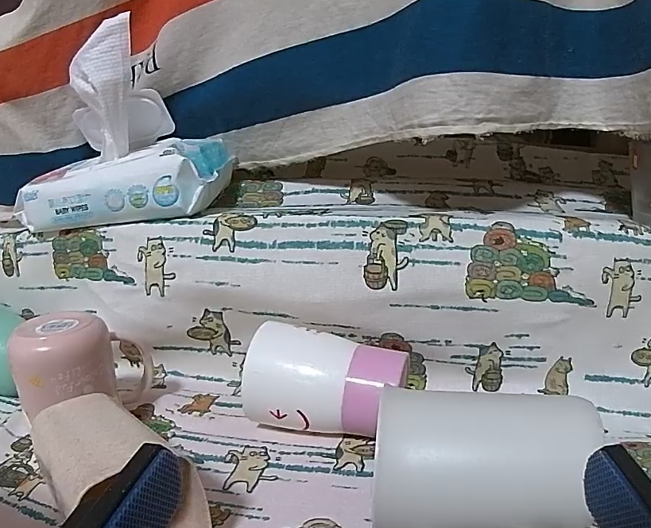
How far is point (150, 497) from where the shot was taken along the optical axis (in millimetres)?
90

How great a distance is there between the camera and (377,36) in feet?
1.24

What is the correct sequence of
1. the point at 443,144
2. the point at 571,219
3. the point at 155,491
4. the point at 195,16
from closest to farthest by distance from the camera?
1. the point at 155,491
2. the point at 571,219
3. the point at 195,16
4. the point at 443,144

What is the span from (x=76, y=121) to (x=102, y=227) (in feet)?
0.42

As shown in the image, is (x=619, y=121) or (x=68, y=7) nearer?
(x=619, y=121)

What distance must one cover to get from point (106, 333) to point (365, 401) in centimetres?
19.2

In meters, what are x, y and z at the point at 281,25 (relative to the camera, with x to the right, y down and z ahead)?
(-0.044, -0.217, 0.406)

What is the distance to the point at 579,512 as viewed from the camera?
183 millimetres

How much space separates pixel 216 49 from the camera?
43.7cm

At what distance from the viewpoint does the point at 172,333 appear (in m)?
0.42

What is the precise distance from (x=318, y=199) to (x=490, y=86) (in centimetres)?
20.4

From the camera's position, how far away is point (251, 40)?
0.42 meters

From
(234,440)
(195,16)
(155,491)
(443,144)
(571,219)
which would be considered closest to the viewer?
(155,491)

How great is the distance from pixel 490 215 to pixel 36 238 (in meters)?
0.43

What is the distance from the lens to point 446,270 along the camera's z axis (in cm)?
36.6

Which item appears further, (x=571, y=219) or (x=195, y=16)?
(x=195, y=16)

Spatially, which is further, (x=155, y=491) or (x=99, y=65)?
(x=99, y=65)

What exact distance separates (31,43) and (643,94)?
581mm

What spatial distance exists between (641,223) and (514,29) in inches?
7.83

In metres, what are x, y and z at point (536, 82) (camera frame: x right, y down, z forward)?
(0.159, -0.146, 0.338)

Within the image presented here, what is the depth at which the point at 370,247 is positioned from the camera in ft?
1.24

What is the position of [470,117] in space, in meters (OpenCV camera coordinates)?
(0.102, -0.107, 0.329)

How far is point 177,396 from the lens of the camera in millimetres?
398
